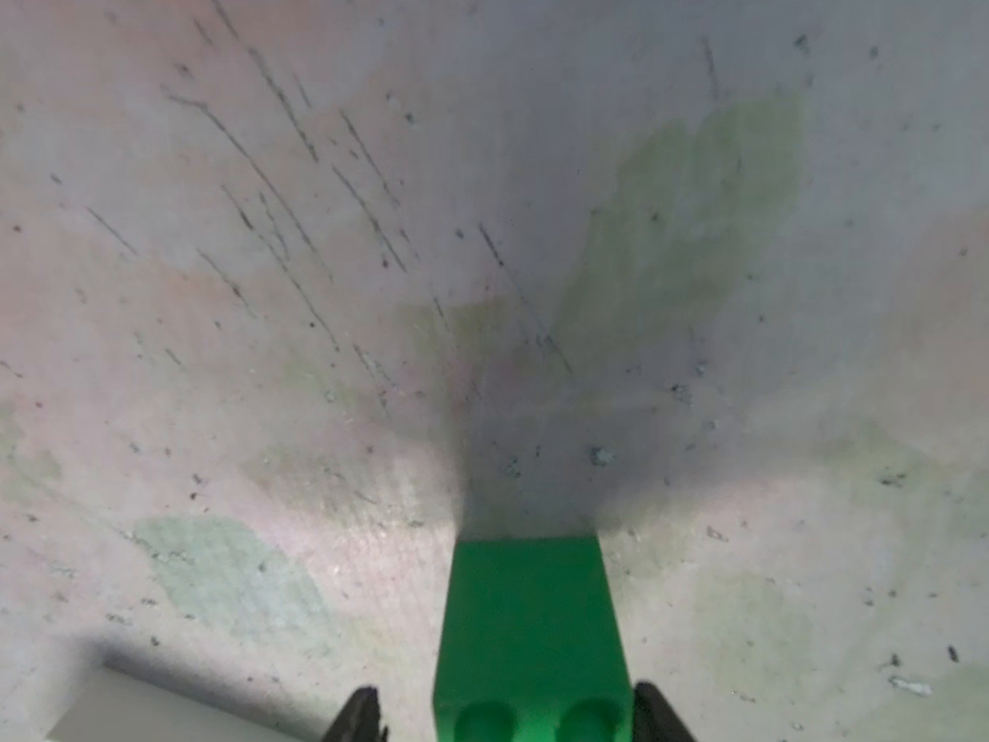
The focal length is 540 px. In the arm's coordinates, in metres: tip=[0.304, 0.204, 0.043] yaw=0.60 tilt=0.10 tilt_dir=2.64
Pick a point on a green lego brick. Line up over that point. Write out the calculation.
Green lego brick: pixel (535, 694)
Spot straight below the gripper: (496, 706)
Offset right in the image: about 0.007 m
Offset up in the image: about 0.011 m
Image right, in the arm's axes = (cos(yaw), sin(yaw)) = (cos(0.60), sin(0.60)) = (0.825, 0.565)
Image up, in the arm's axes = (-sin(yaw), cos(yaw)) = (-0.565, 0.825)
Move = offset right * image right + offset up * image up = 0.007 * (0.825, 0.565) + 0.011 * (-0.565, 0.825) = (0.000, 0.013) m
New position = tip + move = (0.304, 0.204) + (0.000, 0.013) = (0.304, 0.217) m
Length of the move = sqrt(0.000^2 + 0.013^2) = 0.013 m
Lined up before moving (within 0.02 m)? 0.013 < 0.02, so yes
